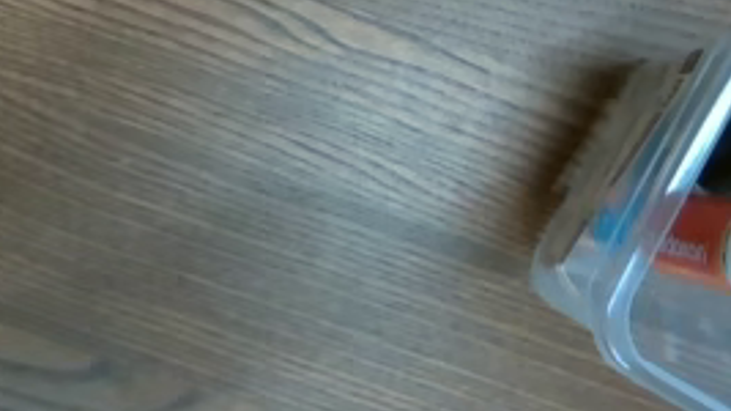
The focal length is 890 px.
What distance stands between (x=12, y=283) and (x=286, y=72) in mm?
136

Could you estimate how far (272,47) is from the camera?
35.0 cm

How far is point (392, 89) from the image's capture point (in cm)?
36.0

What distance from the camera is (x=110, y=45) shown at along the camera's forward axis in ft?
1.11

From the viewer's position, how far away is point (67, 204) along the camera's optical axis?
1.117 feet

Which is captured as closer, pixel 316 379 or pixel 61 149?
pixel 61 149

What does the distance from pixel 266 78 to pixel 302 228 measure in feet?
0.20

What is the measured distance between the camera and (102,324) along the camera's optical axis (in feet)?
1.14

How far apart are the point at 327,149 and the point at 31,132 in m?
0.12

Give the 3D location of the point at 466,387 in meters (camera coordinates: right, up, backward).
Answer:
(0.040, -0.074, -0.373)

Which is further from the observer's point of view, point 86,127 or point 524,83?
point 524,83

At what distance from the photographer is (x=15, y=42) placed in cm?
33.3

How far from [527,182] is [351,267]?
0.261 feet

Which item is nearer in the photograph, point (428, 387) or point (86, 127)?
point (86, 127)

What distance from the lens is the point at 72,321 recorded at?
34.4 centimetres

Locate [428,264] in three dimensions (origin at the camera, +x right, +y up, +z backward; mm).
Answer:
(24, -23, -367)

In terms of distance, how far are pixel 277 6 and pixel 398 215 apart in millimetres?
96

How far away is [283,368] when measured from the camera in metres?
0.36

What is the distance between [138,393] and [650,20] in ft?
0.84

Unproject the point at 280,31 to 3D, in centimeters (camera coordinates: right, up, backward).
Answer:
(-3.4, 6.9, -35.1)

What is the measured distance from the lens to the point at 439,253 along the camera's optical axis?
0.37 m
